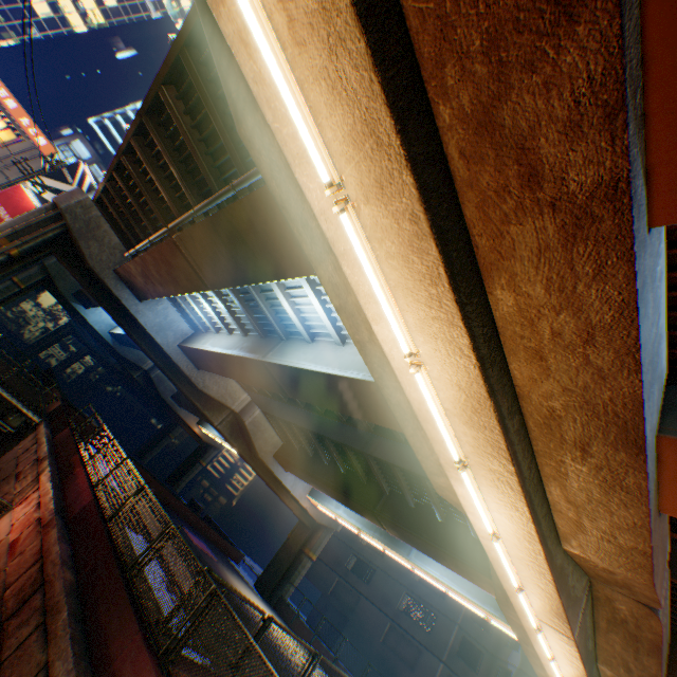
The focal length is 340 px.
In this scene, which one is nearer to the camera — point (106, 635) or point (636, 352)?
point (636, 352)

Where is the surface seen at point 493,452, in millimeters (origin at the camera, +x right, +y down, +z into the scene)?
(2405, 1765, 5254)

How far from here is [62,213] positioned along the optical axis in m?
17.3

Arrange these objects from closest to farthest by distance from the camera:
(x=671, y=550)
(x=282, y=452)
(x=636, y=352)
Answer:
(x=636, y=352)
(x=671, y=550)
(x=282, y=452)

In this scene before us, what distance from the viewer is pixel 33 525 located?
10.3 meters

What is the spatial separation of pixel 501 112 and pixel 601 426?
159 inches

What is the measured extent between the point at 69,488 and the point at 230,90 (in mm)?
13492

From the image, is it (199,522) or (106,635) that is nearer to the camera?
(106,635)

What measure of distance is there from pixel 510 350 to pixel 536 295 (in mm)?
984

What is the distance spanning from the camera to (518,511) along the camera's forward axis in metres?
5.95

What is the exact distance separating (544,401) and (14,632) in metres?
11.2

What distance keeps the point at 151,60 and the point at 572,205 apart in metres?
74.6

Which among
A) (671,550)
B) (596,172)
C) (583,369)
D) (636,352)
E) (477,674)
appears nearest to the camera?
(596,172)

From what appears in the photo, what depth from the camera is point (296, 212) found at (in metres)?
5.39

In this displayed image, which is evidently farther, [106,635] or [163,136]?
[163,136]

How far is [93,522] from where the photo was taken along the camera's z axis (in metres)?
9.34

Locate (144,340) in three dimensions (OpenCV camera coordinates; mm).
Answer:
(-12203, 100, 21281)

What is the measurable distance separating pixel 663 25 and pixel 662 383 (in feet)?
16.2

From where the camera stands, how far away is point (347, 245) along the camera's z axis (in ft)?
14.0

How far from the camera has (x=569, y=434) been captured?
4.90 metres

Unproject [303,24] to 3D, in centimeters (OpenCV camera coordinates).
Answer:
(-30, -267, 288)

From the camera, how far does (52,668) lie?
5738 millimetres

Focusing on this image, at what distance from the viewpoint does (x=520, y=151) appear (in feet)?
10.0
